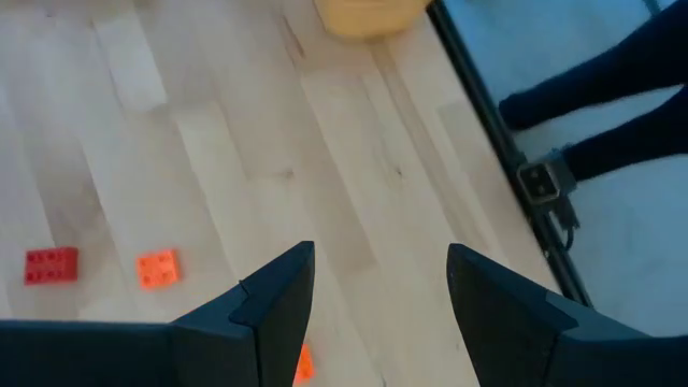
If we only count the gripper's forward direction, how far is the orange block at column 156, row 263 from the fingertips (cm)?
18.6 cm along the approach axis.
Tell me the sideways distance I'd have to cover to line up with the orange block at column 156, row 263. I need it in cm.
Roughly 19.0 cm to the left for the orange block at column 156, row 263.
Which way, and how far, should the hand shift sideways to be centered on the red block at column 51, row 262 (cm)?
Roughly 27.8 cm to the left.
